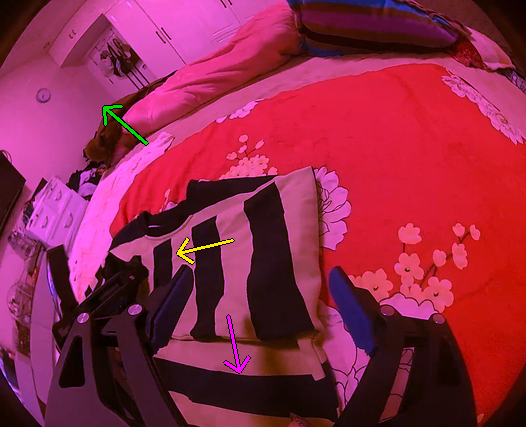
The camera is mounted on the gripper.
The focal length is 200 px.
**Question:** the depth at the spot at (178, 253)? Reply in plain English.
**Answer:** About 0.255 metres from the camera.

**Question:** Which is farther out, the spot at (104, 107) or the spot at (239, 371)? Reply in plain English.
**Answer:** The spot at (104, 107), it's more distant.

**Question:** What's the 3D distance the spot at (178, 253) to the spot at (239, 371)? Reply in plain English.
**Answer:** Somewhere around 0.175 metres.

